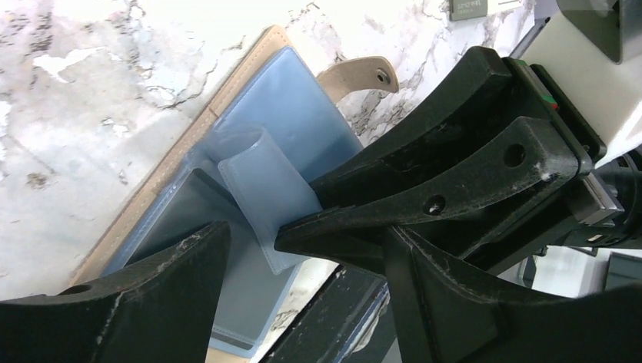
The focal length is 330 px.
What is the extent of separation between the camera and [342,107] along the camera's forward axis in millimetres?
218

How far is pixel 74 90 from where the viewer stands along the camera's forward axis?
0.374 feet

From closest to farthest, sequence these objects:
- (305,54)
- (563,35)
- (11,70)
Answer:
(11,70)
(563,35)
(305,54)

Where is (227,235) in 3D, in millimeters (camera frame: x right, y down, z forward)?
(-41, 24, 145)

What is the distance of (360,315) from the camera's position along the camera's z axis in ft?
0.880

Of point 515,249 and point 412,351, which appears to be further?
point 515,249

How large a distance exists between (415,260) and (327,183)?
73mm

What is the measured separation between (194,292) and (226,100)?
89 millimetres

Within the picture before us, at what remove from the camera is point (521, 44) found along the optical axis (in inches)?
19.30

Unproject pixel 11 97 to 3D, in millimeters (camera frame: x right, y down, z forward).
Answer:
(-96, -26, 103)

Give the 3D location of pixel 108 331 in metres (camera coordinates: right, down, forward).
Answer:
(-0.041, 0.029, 0.062)

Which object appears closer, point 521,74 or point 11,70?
point 11,70

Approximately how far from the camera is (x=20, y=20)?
103 mm

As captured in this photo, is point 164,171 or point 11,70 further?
point 164,171

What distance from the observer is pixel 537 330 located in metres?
0.049

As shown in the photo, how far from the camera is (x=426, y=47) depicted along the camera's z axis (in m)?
0.288

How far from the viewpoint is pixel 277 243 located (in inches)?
6.31

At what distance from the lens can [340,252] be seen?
163 mm

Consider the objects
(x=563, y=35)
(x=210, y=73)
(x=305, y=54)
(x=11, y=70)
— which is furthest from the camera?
(x=305, y=54)

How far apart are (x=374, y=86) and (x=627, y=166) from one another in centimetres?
12.7

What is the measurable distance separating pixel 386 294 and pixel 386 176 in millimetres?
165

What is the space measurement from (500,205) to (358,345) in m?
0.196

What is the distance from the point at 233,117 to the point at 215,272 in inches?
2.72
